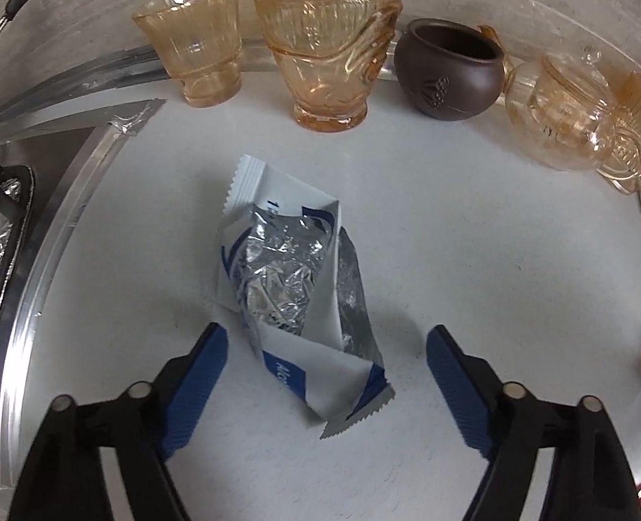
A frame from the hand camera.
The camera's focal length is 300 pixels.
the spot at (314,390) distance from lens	9.5 cm.
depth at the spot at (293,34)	11.9 cm.
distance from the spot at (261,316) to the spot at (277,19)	13.5 cm.
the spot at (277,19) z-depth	11.2 cm.
